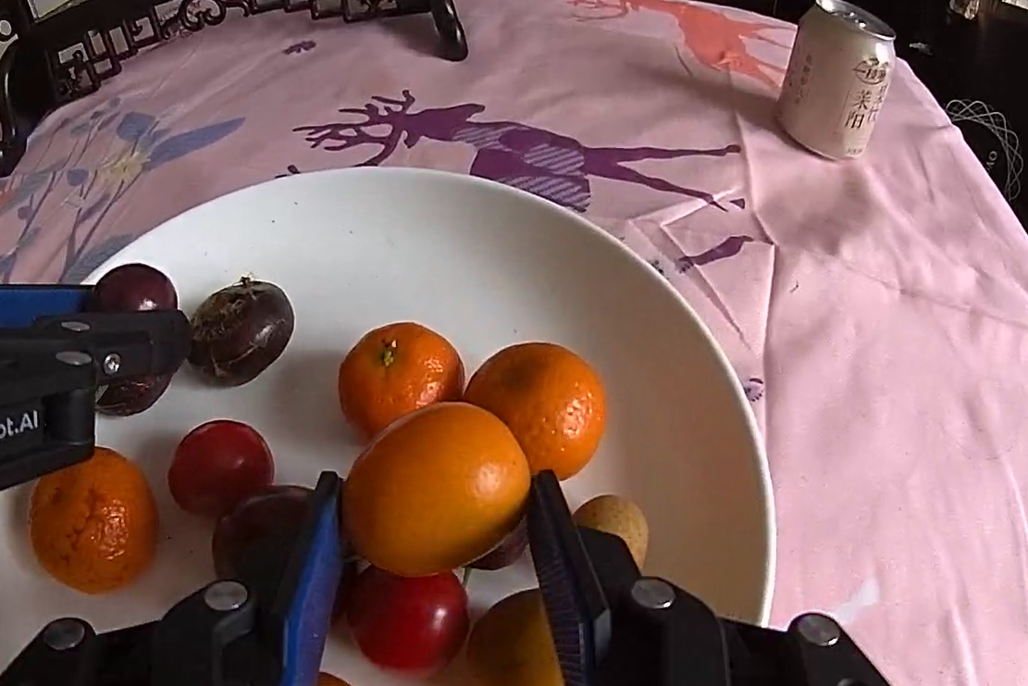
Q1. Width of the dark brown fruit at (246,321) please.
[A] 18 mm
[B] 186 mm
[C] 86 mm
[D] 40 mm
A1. D

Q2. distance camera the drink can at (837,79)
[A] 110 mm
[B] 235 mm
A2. B

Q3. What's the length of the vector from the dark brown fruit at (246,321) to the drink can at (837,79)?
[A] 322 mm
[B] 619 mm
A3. A

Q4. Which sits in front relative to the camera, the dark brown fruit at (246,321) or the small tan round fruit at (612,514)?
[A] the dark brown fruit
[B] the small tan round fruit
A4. B

